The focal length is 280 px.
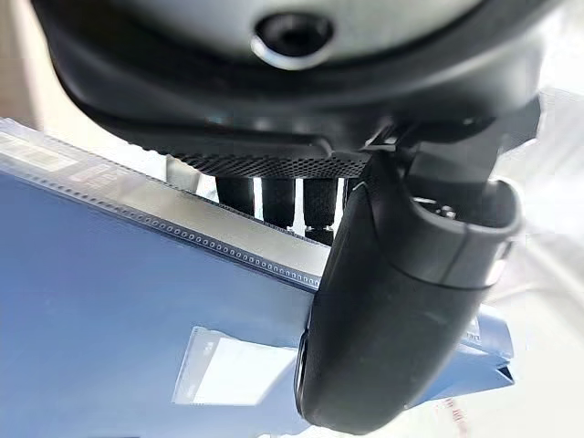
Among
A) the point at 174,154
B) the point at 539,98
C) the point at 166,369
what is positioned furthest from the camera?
the point at 166,369

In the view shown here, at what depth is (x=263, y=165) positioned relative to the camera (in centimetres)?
9.4

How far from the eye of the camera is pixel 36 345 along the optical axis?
133 millimetres

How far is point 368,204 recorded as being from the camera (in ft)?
0.20

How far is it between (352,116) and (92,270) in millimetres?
116

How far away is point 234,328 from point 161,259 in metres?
0.04

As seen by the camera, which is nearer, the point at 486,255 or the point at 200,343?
the point at 486,255

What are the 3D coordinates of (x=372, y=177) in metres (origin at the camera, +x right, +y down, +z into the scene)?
(0.015, -0.012, 0.063)

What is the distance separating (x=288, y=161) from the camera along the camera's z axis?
0.09 meters

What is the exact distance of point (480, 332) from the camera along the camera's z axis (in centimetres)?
11.9

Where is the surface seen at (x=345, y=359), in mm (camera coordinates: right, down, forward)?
(11, 36, 76)

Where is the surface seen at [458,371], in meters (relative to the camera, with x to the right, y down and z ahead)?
(0.066, 0.062, 0.121)

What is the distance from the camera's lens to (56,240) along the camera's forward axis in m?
0.10

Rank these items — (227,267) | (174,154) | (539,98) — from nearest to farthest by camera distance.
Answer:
(539,98) < (174,154) < (227,267)

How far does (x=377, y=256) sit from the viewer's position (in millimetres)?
61

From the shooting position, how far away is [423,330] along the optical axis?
6.4cm

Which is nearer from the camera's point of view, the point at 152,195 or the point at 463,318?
the point at 463,318

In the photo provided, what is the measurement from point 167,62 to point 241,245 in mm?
65

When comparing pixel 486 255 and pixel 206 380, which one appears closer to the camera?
pixel 486 255

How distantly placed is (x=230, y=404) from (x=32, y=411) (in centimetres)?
10.6

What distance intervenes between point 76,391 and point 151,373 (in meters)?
0.05

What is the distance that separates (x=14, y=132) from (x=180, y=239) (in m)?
0.07

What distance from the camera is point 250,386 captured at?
0.484 ft
